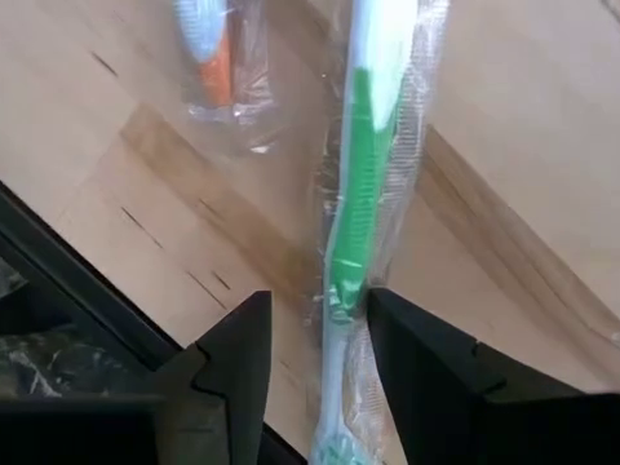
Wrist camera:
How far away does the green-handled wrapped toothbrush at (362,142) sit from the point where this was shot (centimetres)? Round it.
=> 9 centimetres
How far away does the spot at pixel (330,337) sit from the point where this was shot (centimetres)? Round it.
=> 10 centimetres
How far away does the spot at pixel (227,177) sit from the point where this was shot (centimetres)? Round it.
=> 10 centimetres
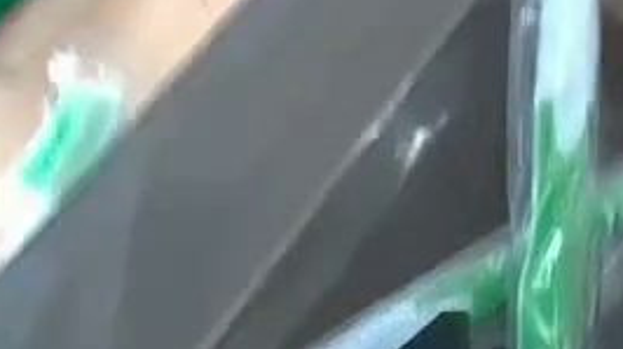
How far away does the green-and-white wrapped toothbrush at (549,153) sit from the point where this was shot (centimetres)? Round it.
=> 16 centimetres
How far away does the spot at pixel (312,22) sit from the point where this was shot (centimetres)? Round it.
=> 22 centimetres
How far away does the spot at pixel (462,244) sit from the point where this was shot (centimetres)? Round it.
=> 19 centimetres
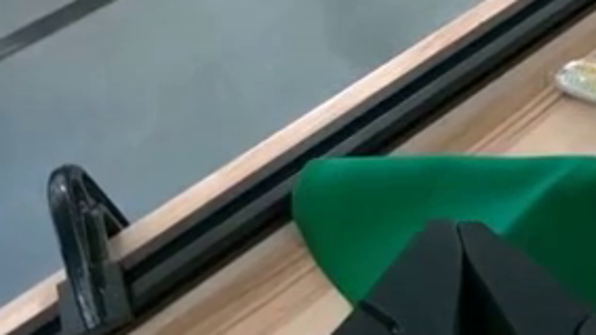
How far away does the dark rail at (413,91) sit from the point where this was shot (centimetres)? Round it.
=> 32 centimetres
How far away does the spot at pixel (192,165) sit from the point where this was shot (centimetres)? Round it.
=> 145 centimetres
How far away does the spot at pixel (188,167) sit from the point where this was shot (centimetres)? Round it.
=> 145 centimetres
